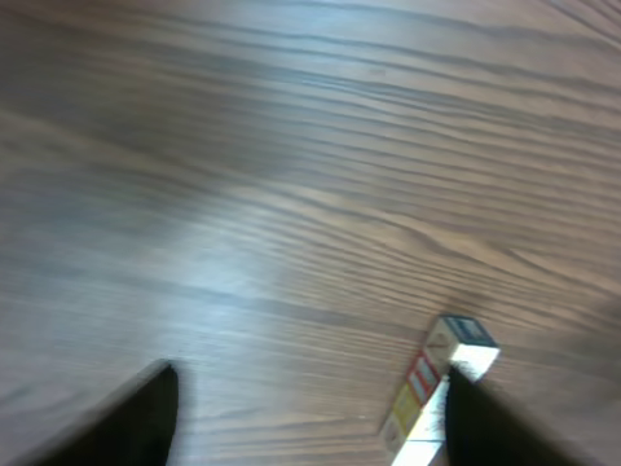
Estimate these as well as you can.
* **the spot at (591,35) distance from lens:** 8.3 inches
* **camera range to the spot at (369,43):** 7.5 inches
* **the spot at (317,113) camera distance:** 7.9 inches
* **depth at the spot at (340,289):** 10.0 inches
* **depth reading for the spot at (273,216):** 8.7 inches
* **the spot at (415,167) camera distance:** 8.9 inches
* **viewer distance to the spot at (584,378):** 13.9 inches
